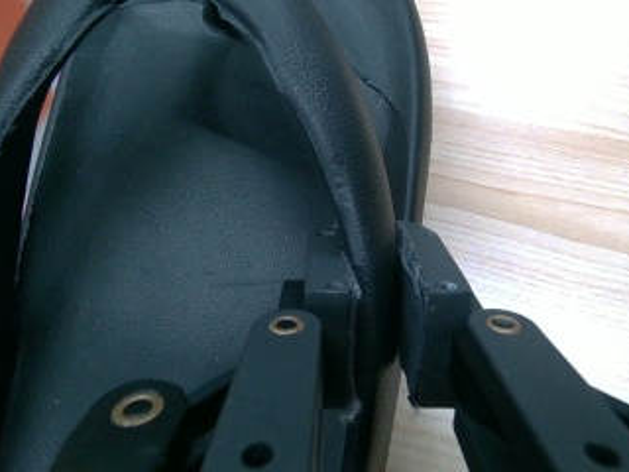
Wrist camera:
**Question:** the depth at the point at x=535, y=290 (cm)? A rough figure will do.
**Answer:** 15 centimetres

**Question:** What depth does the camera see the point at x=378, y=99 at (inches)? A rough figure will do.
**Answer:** 5 inches

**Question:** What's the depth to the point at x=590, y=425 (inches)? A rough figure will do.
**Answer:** 2 inches

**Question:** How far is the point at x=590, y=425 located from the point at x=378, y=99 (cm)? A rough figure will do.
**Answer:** 10 centimetres

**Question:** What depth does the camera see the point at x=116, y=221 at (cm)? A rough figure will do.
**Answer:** 11 centimetres

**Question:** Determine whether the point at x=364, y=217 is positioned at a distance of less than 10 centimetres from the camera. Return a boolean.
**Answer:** true

